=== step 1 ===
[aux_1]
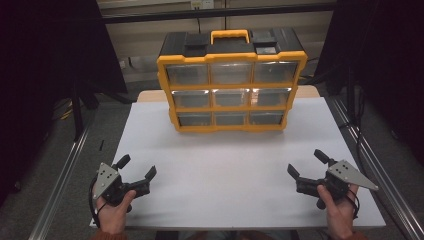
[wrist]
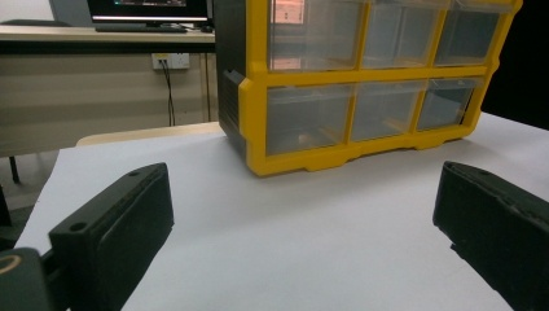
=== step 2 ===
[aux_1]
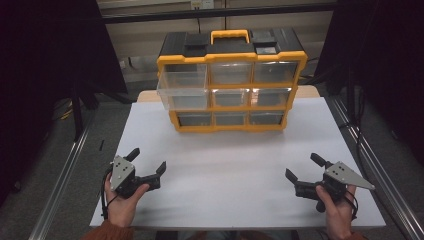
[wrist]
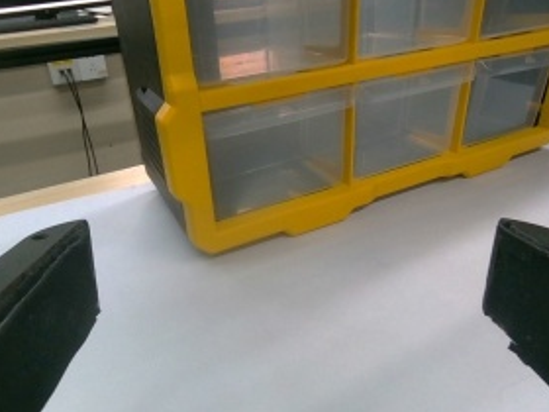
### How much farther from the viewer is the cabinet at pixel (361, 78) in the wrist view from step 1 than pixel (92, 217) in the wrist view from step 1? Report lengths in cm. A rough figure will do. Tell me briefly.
Depth difference is 26 centimetres.

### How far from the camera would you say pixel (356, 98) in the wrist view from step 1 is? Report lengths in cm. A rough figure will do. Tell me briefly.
I'd say 34 centimetres.

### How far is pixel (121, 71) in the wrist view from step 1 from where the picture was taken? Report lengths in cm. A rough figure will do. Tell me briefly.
121 centimetres, roughly.

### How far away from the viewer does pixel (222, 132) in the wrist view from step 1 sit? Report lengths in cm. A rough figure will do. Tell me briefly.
The camera is 44 centimetres from pixel (222, 132) in the wrist view from step 1.

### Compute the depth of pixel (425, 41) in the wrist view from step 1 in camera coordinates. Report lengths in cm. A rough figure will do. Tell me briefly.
Pixel (425, 41) in the wrist view from step 1 sits about 36 centimetres away.

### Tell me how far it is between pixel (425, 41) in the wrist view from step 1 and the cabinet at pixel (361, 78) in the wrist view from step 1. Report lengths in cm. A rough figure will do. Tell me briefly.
11 centimetres

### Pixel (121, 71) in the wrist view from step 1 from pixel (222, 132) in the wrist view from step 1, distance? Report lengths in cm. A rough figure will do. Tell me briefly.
Best guess: 102 centimetres.

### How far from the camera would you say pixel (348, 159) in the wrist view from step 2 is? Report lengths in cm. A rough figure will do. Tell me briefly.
Its depth is about 34 centimetres.

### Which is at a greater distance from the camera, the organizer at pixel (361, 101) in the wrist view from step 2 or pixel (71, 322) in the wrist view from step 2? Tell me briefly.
Probably the organizer at pixel (361, 101) in the wrist view from step 2.

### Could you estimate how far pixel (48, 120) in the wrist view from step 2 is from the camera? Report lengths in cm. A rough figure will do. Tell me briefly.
Pixel (48, 120) in the wrist view from step 2 sits about 123 centimetres away.

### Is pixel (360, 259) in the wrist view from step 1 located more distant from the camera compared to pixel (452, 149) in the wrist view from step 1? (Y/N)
N

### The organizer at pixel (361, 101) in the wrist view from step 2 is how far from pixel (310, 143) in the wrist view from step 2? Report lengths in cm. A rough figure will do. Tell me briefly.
That's roughly 5 centimetres.

